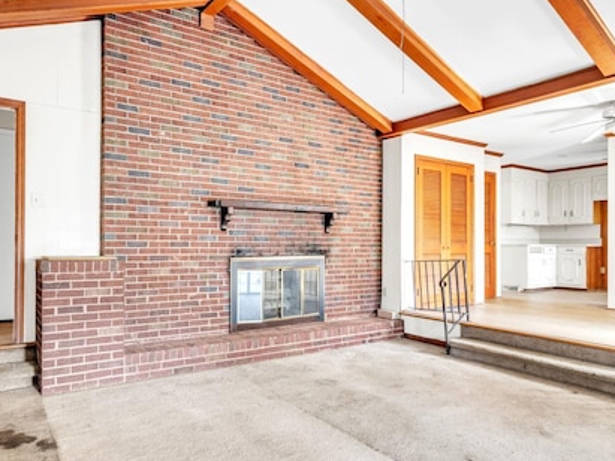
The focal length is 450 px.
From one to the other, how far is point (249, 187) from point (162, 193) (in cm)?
101

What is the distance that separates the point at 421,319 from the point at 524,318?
1.20 m

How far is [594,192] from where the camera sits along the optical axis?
8.92m

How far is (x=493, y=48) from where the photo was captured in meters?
4.33

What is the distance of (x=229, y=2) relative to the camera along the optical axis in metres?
4.46

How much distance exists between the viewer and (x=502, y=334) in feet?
16.1

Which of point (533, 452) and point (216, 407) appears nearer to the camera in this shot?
point (533, 452)

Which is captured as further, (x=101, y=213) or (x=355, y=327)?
(x=355, y=327)

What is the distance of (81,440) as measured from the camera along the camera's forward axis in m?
2.59

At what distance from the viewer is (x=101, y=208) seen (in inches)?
155

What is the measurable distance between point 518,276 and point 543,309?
2.41 metres

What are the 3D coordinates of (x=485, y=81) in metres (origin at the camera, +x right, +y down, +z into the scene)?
(1.82, -1.53, 4.85)

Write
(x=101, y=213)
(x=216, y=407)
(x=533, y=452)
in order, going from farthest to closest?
(x=101, y=213) → (x=216, y=407) → (x=533, y=452)

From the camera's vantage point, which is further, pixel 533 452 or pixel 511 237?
pixel 511 237

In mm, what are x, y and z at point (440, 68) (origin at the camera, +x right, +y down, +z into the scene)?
(1324, -1632, 4695)

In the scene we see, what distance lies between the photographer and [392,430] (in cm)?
293

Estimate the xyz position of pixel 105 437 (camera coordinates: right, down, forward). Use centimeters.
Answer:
(-126, 129, 265)

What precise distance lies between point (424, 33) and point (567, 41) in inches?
46.6

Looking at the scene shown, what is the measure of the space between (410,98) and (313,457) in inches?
166

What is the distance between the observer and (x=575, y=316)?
575cm

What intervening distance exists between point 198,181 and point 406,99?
8.81ft

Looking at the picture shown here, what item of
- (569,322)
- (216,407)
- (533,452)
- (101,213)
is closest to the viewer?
(533,452)

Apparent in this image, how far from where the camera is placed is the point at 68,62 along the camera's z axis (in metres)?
3.84
